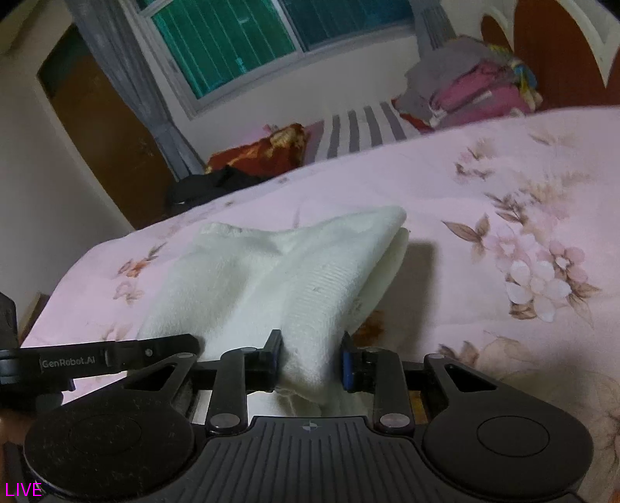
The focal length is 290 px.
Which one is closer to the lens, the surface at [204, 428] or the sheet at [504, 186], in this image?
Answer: the surface at [204, 428]
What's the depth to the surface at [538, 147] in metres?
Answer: 0.270 meters
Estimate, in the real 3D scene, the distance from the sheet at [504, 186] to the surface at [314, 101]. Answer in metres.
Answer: 1.609 meters
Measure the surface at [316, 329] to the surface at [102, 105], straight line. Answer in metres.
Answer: 2.402 meters
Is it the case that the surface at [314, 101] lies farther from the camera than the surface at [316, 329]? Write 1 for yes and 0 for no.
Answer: 1
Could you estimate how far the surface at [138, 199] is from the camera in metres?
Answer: 2.070 meters
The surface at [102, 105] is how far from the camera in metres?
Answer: 1.476 meters
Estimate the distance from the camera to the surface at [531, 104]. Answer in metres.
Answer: 0.746 meters
